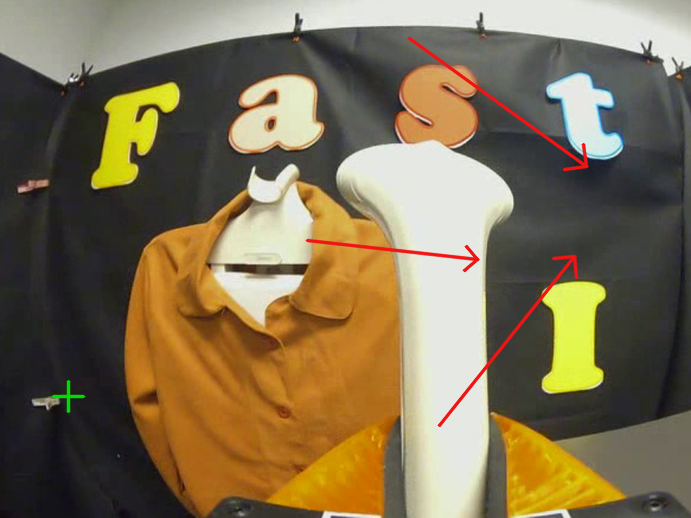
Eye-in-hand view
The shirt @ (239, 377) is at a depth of 433 millimetres.
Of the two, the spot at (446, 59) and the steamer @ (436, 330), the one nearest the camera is the steamer @ (436, 330).
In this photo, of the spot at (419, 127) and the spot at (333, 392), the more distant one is the spot at (419, 127).
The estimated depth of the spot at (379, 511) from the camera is 77 millimetres.
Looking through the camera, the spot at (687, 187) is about 715 millimetres away.
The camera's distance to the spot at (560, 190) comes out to 781 millimetres.
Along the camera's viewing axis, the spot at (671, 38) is 795 millimetres out.
